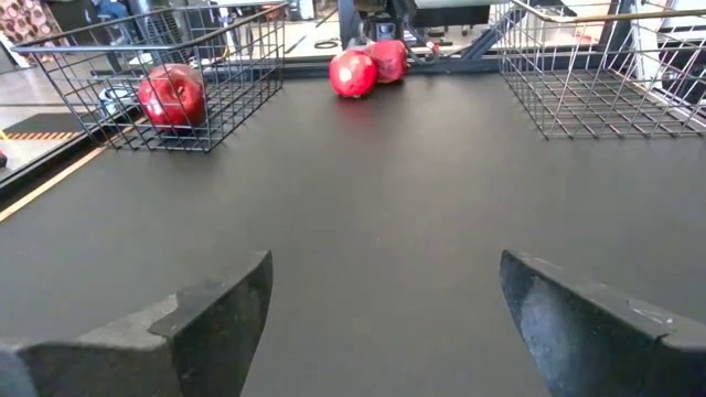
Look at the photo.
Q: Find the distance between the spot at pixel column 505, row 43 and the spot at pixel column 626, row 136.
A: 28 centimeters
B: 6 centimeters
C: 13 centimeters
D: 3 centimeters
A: A
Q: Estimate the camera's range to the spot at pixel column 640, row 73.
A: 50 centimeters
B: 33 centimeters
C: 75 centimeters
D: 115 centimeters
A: A
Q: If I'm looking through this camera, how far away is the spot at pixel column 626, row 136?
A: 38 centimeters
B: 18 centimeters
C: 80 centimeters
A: A
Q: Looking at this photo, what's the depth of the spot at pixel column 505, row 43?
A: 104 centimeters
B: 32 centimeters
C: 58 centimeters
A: C
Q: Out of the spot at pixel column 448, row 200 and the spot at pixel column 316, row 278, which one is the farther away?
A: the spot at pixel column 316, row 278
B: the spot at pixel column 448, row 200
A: B
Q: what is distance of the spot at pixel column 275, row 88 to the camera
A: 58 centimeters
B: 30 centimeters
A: A
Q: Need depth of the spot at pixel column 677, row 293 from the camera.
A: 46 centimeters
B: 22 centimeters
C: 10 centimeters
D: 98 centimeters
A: B
